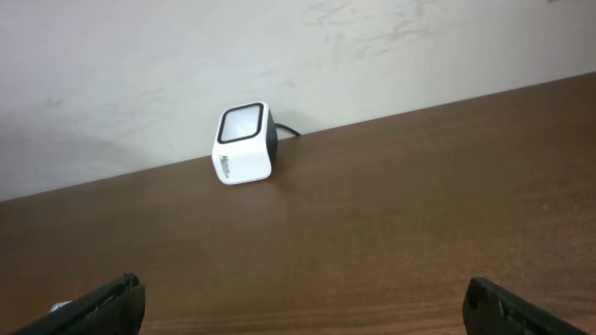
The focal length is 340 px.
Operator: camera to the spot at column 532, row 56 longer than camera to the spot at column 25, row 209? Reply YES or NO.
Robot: NO
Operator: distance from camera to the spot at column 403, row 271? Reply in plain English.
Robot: The camera is separated from the spot at column 403, row 271 by 300 millimeters.
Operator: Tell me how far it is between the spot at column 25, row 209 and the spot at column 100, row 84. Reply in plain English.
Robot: Taking depth into account, the spot at column 25, row 209 and the spot at column 100, row 84 are 321 millimeters apart.
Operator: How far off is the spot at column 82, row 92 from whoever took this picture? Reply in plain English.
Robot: The picture puts the spot at column 82, row 92 at a depth of 632 millimeters.
